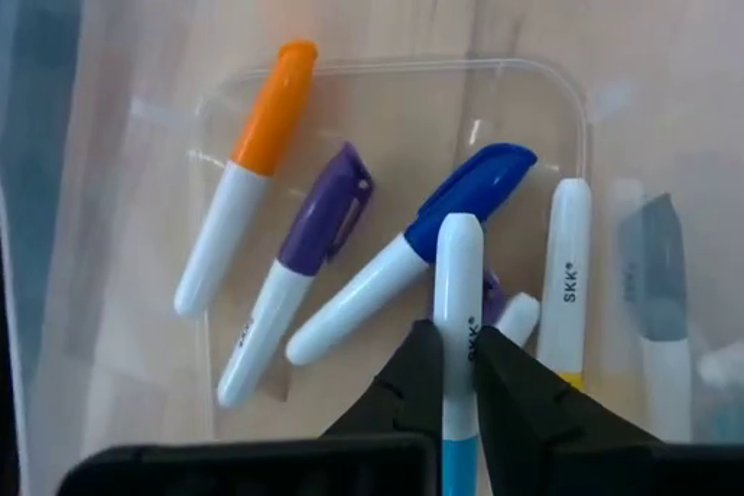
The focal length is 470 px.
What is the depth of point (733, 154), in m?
0.12
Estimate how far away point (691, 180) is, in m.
0.12
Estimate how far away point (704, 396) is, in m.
0.12
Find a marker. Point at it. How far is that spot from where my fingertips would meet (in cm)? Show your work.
Where the fingertips would meet: at (464, 346), depth ≈ 11.0 cm
Marker: at (262, 145), depth ≈ 12.8 cm
Forward = object depth - fingertip depth = 12.8 - 11.0 = 1.8 cm
Right of the fingertips ≈ -5.4 cm
Down from the fingertips ≈ -5.2 cm
Straight-line distance = √(forward² + right² + down²) = √(1.8² + (-5.4)² + (-5.2)²) = 7.7 cm
